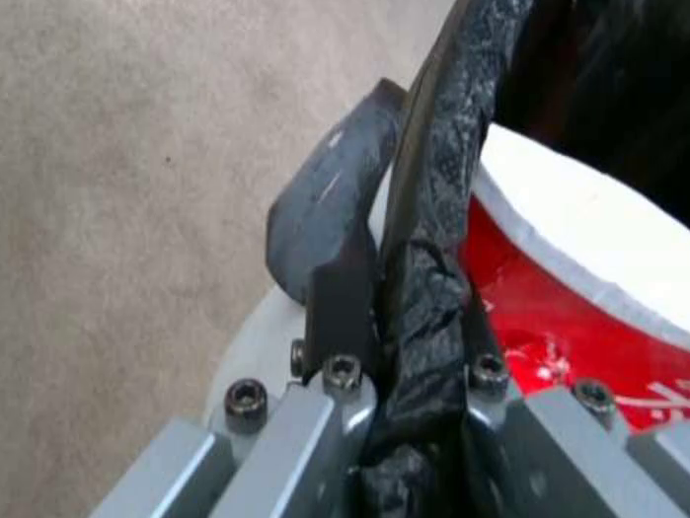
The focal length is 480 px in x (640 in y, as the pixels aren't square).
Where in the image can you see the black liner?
[428, 229]

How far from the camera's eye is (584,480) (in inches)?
2.51

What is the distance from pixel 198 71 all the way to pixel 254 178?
0.494ft

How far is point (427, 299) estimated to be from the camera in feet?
0.31

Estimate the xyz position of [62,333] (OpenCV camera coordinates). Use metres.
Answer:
(-0.278, 0.055, 0.466)

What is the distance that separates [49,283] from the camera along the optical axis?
1.555 feet

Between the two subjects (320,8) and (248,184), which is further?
(320,8)

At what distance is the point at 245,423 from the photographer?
3.31 inches

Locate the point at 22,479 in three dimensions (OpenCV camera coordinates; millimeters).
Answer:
(-276, 141, 402)

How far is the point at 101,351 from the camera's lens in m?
0.49

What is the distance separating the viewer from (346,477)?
0.272 feet

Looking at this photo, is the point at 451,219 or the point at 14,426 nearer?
the point at 451,219

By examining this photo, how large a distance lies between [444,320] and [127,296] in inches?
19.91

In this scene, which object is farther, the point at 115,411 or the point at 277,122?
the point at 277,122

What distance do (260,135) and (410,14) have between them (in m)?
0.93

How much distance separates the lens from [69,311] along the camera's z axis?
47.8 centimetres

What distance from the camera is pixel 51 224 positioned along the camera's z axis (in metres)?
0.49

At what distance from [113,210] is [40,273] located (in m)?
0.10
